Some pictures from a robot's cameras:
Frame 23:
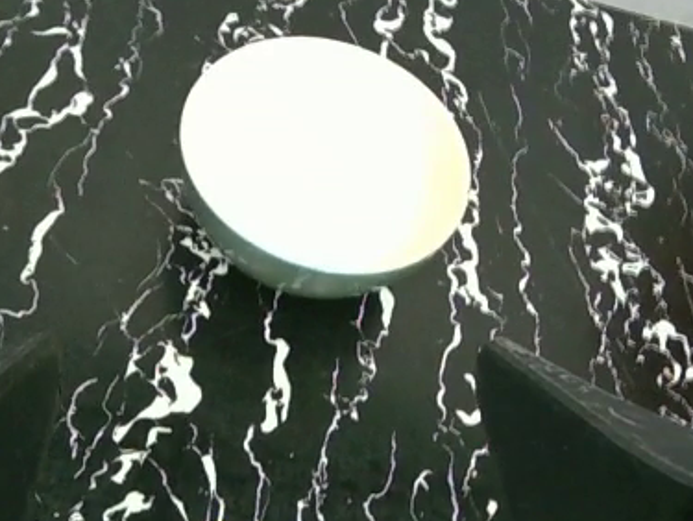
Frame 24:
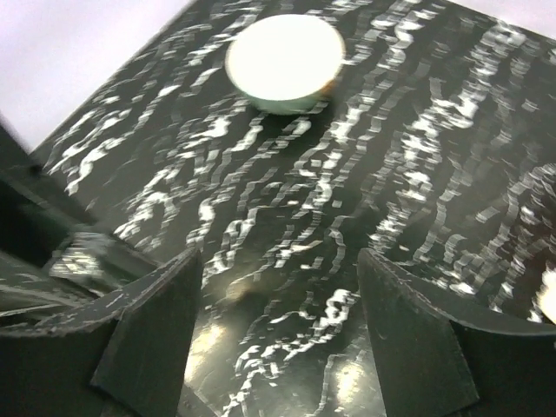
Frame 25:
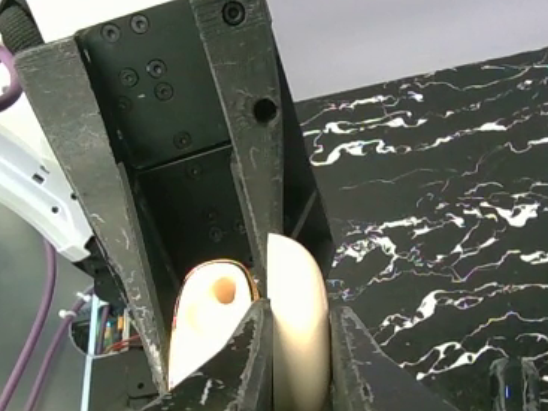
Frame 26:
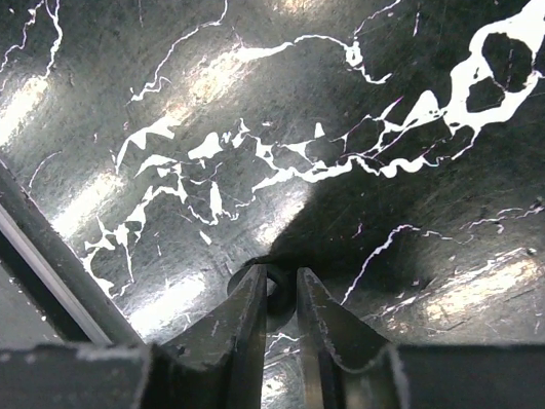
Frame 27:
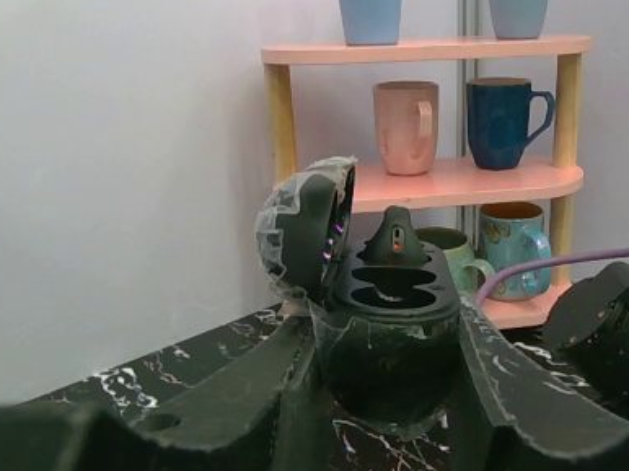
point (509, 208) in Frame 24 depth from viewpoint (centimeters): 43
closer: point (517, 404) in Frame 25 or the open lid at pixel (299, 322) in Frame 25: open lid at pixel (299, 322) in Frame 25
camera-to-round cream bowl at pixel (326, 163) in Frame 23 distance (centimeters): 42
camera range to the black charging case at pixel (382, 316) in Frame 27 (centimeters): 11
